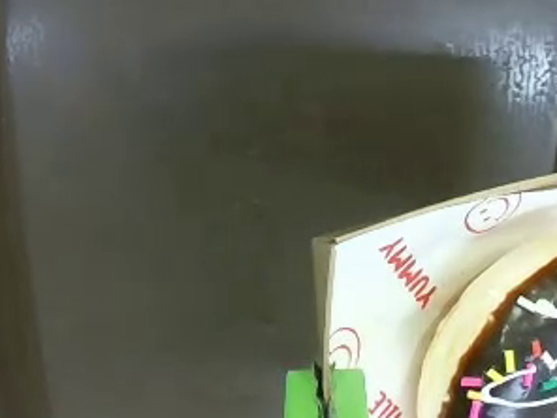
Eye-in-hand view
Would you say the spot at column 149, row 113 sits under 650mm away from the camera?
yes
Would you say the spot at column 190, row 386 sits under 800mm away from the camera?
yes
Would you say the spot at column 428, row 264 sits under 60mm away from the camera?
no
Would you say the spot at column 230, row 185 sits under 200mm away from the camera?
no
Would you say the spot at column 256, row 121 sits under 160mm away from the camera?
no
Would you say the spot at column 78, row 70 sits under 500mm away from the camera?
yes
